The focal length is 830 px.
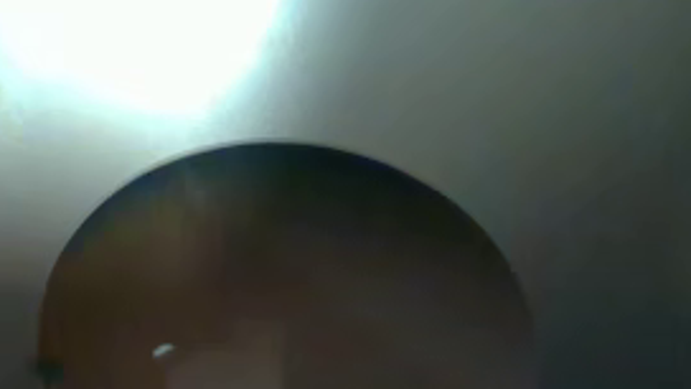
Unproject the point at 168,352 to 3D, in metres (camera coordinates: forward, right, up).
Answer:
(0.077, -0.017, -0.015)

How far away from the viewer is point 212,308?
0.08 meters

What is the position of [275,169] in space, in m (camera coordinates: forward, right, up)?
(0.073, -0.006, 0.002)

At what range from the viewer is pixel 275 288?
0.249 ft

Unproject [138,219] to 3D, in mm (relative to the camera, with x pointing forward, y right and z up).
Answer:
(74, -19, -2)

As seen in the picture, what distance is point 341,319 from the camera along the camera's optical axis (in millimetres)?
77

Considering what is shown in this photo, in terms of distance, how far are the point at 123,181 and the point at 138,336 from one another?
0.01 meters

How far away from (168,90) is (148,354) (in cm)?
2.5

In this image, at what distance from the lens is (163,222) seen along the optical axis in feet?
0.24

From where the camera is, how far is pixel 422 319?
0.254ft

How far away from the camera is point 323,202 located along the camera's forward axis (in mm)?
74

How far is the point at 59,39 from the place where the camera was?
69mm

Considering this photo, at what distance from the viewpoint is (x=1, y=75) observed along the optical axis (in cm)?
7.0

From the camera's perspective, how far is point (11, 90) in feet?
0.23

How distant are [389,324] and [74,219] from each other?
0.100 ft
